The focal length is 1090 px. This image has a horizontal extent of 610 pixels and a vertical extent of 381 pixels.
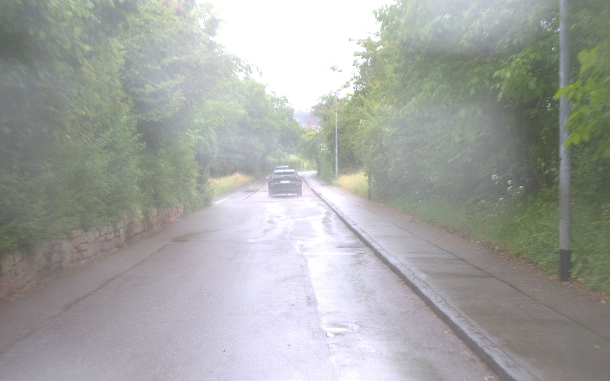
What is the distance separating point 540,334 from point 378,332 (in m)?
1.83

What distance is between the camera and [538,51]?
633 inches

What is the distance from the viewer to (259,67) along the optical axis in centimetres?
2452

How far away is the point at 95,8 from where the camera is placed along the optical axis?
38.1ft

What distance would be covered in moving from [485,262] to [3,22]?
26.7ft

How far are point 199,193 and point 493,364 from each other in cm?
2973

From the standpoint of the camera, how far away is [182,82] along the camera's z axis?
2373 cm

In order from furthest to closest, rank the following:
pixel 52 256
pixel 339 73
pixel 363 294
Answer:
pixel 339 73 > pixel 52 256 > pixel 363 294

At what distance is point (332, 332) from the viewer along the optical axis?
10.6 m

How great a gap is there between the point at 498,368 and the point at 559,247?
592 cm

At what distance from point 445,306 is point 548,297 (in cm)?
115

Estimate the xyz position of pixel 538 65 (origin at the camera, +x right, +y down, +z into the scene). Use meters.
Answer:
(3.43, -1.75, 15.82)

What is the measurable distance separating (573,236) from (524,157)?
690cm

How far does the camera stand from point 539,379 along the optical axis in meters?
7.54

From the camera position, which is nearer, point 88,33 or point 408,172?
point 88,33

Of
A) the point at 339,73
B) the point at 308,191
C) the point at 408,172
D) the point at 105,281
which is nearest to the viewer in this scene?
the point at 105,281

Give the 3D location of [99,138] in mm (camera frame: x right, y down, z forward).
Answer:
(-3164, -748, 16895)

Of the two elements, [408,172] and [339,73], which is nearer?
[408,172]

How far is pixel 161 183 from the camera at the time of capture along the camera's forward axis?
955 inches

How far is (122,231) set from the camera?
19.9 meters

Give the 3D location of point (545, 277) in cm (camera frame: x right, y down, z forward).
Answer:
(301, 113, 1352)

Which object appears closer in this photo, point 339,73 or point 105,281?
point 105,281

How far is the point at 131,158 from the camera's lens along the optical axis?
19848mm
